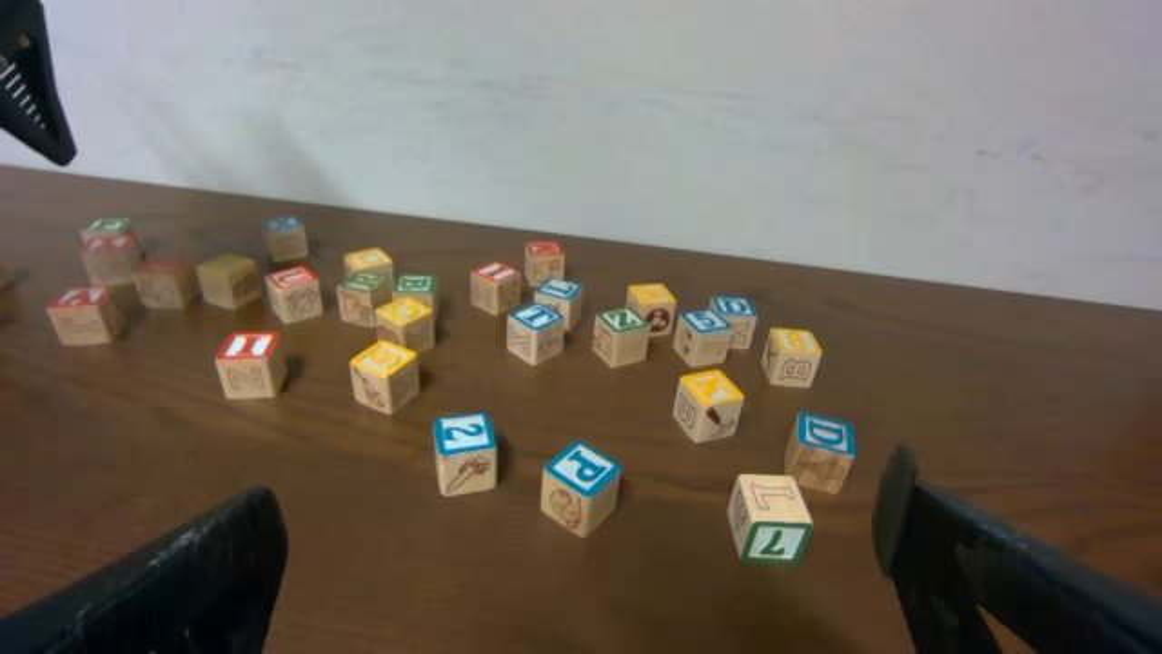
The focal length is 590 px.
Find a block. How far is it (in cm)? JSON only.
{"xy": [583, 473], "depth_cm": 29.3}
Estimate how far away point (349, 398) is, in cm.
37.5
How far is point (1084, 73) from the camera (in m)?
0.486
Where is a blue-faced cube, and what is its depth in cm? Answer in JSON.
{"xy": [821, 444], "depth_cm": 32.6}
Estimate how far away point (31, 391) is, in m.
0.359
